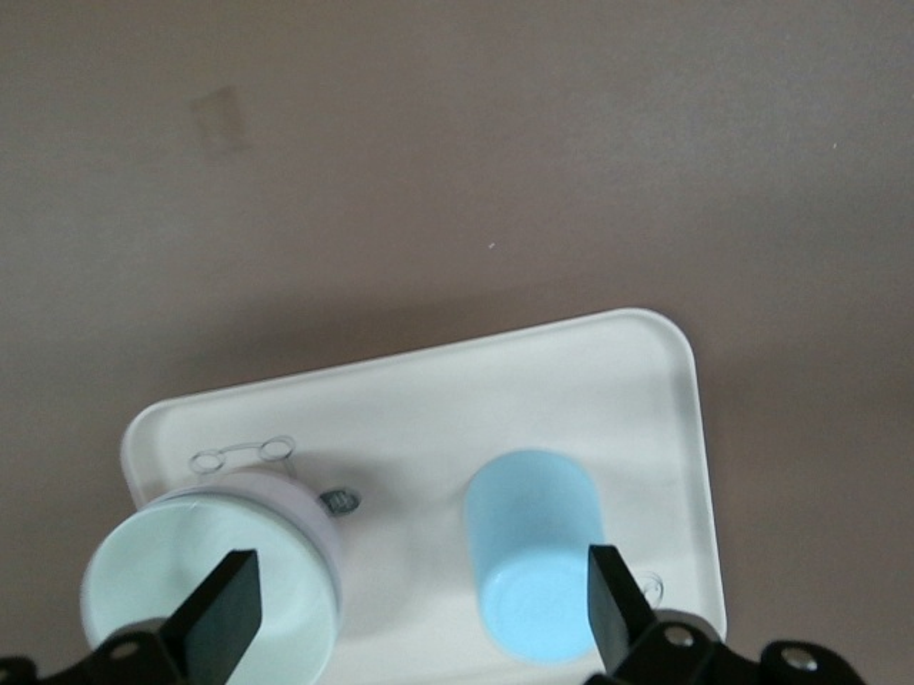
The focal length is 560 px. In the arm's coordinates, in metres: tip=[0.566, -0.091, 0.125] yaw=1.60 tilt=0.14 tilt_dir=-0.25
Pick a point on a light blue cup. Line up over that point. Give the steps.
Light blue cup: pixel (536, 558)
Spot straight below the gripper: (451, 408)
Offset right in the image ≈ 0.037 m
Offset up in the image ≈ -0.032 m
Image right, in the arm's axes = (cos(yaw), sin(yaw)) = (cos(1.60), sin(1.60)) = (-0.029, 1.000)
Image up, in the arm's axes = (-sin(yaw), cos(yaw)) = (-1.000, -0.029)
Move = offset right × image right + offset up × image up = 0.037 × (-0.029, 1.000) + (-0.032) × (-1.000, -0.029) = (0.031, 0.038) m
New position = tip + move = (0.566, -0.091) + (0.031, 0.038) = (0.597, -0.053) m
Distance to move = √(0.031² + 0.038²) = 0.049 m
Already lined up (within 0.02 m)? 0.049 ≥ 0.02, so no
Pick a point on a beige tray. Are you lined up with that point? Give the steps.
Beige tray: pixel (427, 415)
Spot straight below the gripper: (451, 408)
Offset right in the image ≈ -0.013 m
Offset up in the image ≈ -0.004 m
Image right, in the arm's axes = (cos(yaw), sin(yaw)) = (cos(1.60), sin(1.60)) = (-0.029, 1.000)
Image up, in the arm's axes = (-sin(yaw), cos(yaw)) = (-1.000, -0.029)
Move = offset right × image right + offset up × image up = -0.013 × (-0.029, 1.000) + (-0.004) × (-1.000, -0.029) = (0.004, -0.013) m
New position = tip + move = (0.566, -0.091) + (0.004, -0.013) = (0.570, -0.104) m
Distance to move = √(0.004² + (-0.013)²) = 0.014 m
Lined up (within 0.02 m)? 0.014 < 0.02, so yes
